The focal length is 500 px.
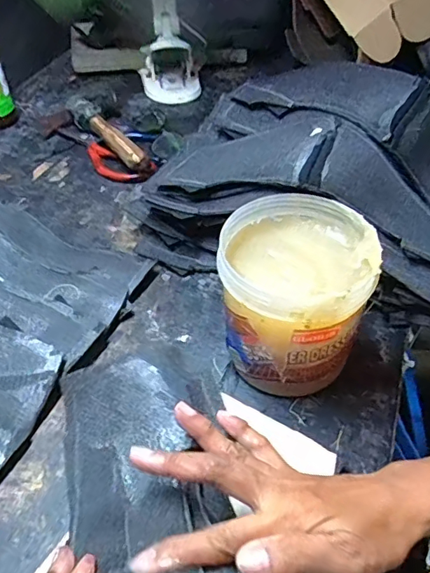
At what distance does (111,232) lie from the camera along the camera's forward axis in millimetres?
584

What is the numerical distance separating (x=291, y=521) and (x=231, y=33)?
0.779 metres

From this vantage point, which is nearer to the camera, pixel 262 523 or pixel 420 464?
pixel 262 523

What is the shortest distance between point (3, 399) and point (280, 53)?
679mm

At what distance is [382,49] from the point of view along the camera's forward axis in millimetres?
761

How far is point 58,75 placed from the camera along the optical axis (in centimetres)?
84.9

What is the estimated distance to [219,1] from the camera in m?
0.802

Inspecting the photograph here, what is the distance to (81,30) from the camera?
2.864 ft

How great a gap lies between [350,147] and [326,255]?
13.6cm

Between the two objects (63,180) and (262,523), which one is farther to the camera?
(63,180)

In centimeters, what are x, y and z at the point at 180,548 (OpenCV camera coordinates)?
(-1.7, 13.4, 24.9)

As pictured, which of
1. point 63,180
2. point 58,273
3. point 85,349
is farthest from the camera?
point 63,180

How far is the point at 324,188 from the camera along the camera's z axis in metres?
0.452

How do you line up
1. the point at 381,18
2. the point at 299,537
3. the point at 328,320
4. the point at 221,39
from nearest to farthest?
the point at 299,537
the point at 328,320
the point at 381,18
the point at 221,39

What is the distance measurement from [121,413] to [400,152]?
37.5cm

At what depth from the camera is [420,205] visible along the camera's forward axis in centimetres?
50.6

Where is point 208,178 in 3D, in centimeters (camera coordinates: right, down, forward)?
(-0.4, -10.7, 52.0)

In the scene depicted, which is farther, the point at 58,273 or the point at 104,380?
the point at 58,273

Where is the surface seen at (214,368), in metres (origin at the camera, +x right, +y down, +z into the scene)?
(0.001, 0.075, 0.449)

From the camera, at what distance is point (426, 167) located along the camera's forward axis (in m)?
0.530

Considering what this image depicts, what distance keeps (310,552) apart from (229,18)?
0.795m

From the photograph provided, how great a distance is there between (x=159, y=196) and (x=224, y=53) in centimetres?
43.1

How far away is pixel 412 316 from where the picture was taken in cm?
46.6
